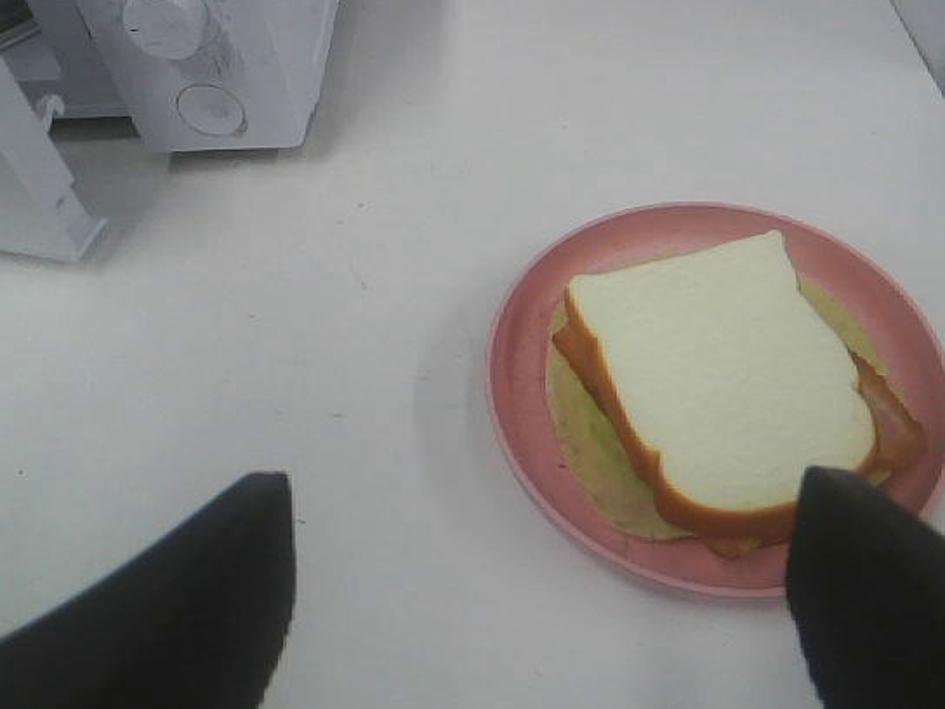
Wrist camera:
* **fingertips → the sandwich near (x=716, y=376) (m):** 0.255
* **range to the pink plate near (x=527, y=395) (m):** 0.408
